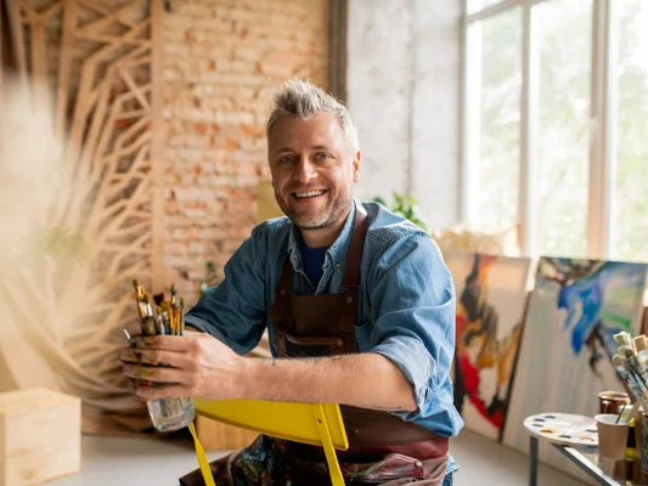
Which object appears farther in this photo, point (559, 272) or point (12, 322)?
point (12, 322)

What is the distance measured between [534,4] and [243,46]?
208cm

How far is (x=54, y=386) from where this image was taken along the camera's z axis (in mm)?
4458

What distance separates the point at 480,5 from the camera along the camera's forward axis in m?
5.49

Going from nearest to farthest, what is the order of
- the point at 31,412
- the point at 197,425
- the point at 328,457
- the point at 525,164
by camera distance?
1. the point at 328,457
2. the point at 31,412
3. the point at 197,425
4. the point at 525,164

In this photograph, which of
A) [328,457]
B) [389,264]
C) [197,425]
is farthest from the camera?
[197,425]

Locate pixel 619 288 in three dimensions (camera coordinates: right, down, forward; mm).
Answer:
(1377, 212, 3336)

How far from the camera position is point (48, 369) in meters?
4.47

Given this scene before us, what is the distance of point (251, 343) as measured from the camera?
1.91 meters

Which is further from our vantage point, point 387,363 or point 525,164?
point 525,164

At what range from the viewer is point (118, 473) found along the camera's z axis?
3713 mm

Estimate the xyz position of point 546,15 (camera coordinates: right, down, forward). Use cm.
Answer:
(149, -153, 480)

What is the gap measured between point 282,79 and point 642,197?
2718 mm

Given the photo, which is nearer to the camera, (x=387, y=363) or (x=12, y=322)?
(x=387, y=363)

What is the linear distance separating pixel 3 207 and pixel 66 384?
3.93 ft

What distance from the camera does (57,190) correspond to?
4.72m

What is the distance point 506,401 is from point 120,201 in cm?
285

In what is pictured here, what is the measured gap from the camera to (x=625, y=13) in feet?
13.6

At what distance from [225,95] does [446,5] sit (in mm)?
1894

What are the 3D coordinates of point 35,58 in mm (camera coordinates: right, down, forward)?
(-1904, -1217, 4686)

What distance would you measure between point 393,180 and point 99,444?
2.83m

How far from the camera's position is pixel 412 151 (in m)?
5.57

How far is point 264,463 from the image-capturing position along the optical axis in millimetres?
1720
